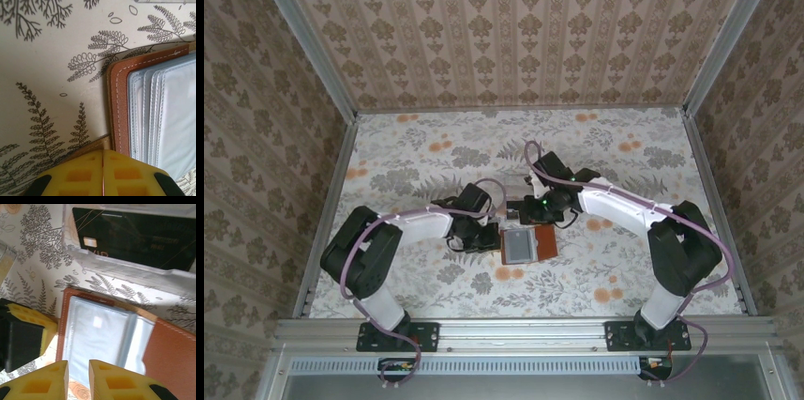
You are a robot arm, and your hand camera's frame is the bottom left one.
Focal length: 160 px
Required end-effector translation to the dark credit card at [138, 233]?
0.039 metres right, 0.069 metres up, 0.043 metres forward
